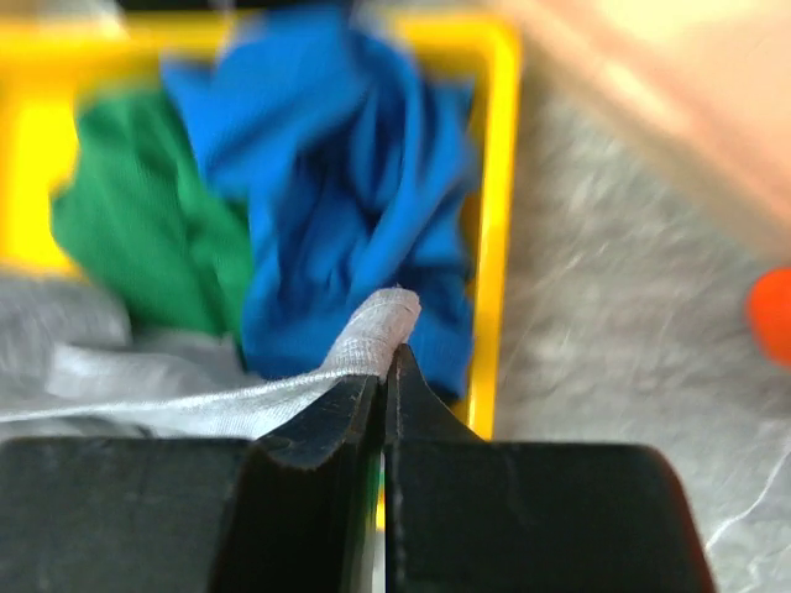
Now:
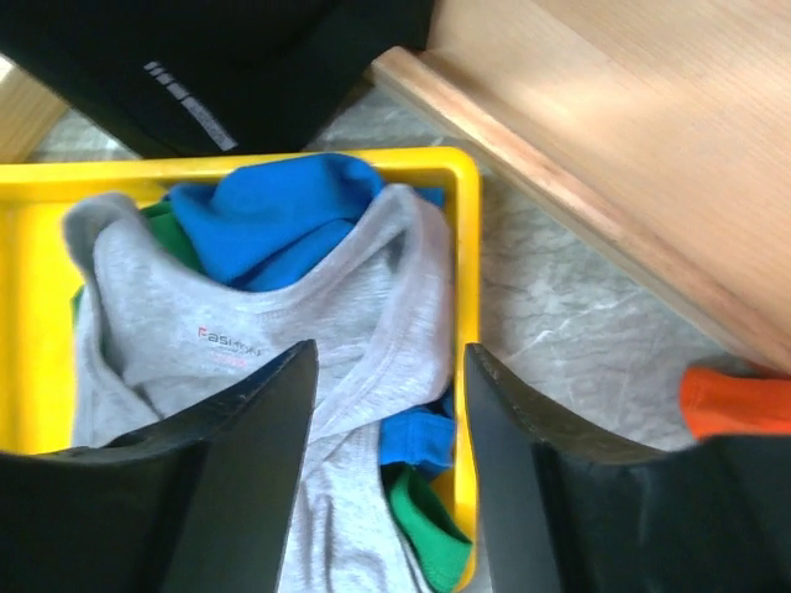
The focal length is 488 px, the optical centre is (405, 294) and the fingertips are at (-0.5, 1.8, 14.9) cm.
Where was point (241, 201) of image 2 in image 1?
[240, 68]
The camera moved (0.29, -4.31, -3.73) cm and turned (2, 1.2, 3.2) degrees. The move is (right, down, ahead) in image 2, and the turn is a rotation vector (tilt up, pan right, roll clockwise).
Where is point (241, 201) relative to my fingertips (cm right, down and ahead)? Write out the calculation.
Match in image 1: (240, 68)
Lens distortion: small
With the camera's turn undone = (240, 68) rotated by (-2, -1.2, -3.2) degrees = (219, 96)
Shift in y = 96 - 201 = -105 px
Pixels from centre = 96 - 294 = -198 px
Depth = (focal length * move down - pixels from centre * move ahead) / shift = (488 * (-4.31) - (-198) * (-3.73)) / (-105) = (-2103.28 - 738.54) / (-105) = -2841.82 / (-105) = 27.1 cm
Right of the camera = (x - centre x) * depth / focal length = (241 - 405) * 27.1 / 488 = -9.1 cm
Down from the camera = (y - centre y) * depth / focal length = (201 - 294) * 27.1 / 488 = -5.2 cm
Offset = (right, down, depth) - fingertips = (-9.1, -5.2, 27.1) - (-0.5, 1.8, 14.9) = (-8.6, -7.0, 12.2) cm
Would the fingertips close on that exact spot? no
